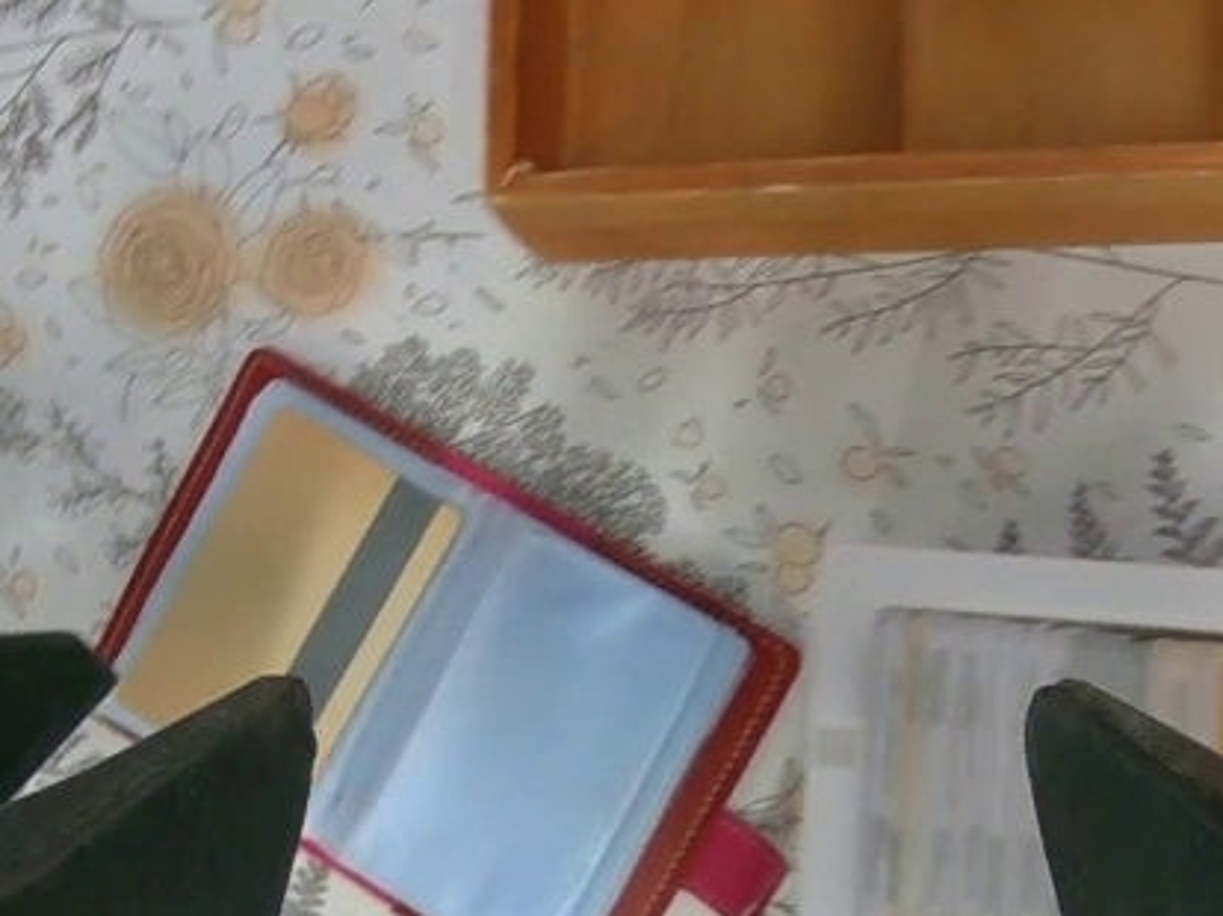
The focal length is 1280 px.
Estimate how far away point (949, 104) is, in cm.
29.4
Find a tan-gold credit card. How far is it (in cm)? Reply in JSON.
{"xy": [308, 562], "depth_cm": 30.9}
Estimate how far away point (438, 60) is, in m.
0.320
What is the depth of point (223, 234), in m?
0.328
